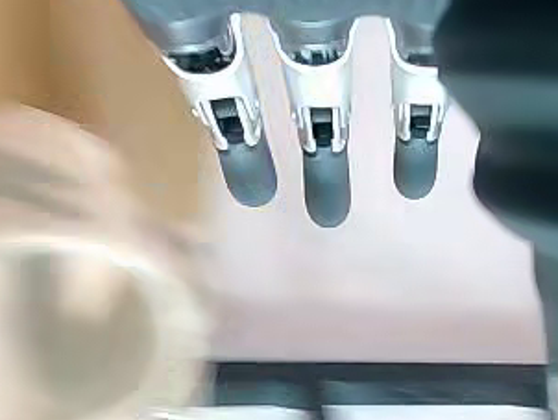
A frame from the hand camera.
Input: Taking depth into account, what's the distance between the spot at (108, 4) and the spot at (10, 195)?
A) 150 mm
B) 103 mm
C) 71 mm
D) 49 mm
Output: B
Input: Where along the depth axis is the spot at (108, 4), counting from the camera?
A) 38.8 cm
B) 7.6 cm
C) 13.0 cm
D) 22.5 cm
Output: D
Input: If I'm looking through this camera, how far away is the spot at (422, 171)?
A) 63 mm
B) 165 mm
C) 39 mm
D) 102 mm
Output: B
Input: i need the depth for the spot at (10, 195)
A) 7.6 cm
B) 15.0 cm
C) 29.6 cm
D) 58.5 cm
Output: B
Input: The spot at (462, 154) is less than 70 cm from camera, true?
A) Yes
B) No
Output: A
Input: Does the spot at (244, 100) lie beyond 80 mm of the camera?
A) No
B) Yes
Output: B
